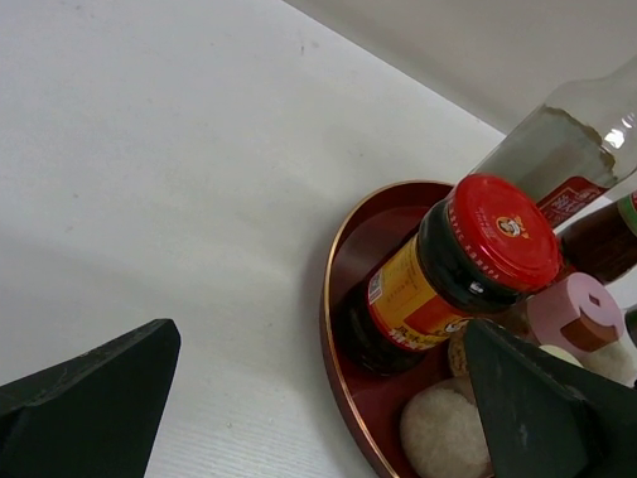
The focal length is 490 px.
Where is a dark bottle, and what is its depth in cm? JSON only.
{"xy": [614, 237], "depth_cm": 33.3}
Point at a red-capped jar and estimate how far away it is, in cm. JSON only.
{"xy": [479, 252], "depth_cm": 22.6}
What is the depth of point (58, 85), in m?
0.33
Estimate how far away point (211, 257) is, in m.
0.32
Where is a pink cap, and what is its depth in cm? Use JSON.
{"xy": [573, 315], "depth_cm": 28.3}
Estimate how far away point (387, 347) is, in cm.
29.7
